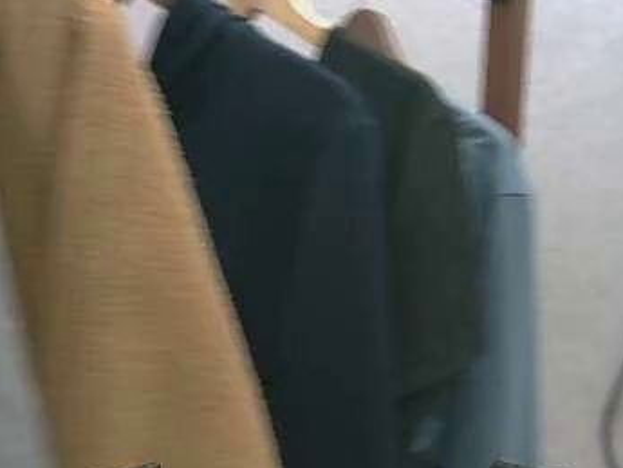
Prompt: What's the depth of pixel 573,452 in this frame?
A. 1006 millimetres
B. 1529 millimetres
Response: B

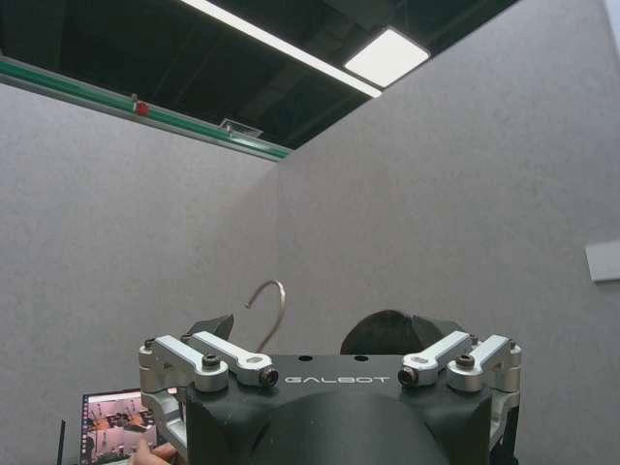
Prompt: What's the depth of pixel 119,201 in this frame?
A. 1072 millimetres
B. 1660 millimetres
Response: B

